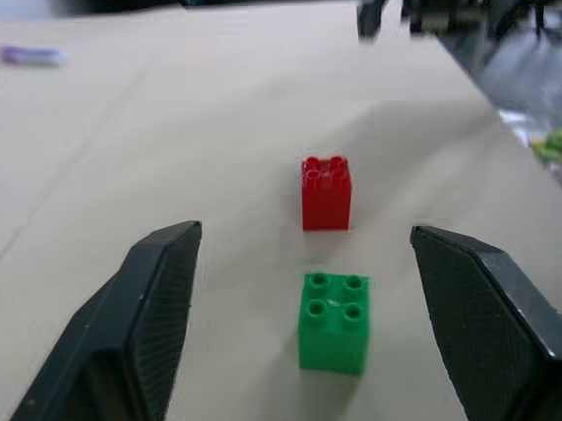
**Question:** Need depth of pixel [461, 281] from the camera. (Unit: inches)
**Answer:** ~3.0 in

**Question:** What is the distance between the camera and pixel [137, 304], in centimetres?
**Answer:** ~6.3 cm

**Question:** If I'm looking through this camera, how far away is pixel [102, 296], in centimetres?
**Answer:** ~6.5 cm

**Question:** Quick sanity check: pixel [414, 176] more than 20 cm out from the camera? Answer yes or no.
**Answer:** yes

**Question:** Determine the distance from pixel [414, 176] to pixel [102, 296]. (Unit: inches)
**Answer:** ~10.7 in

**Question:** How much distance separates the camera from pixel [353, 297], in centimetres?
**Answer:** ~17.5 cm

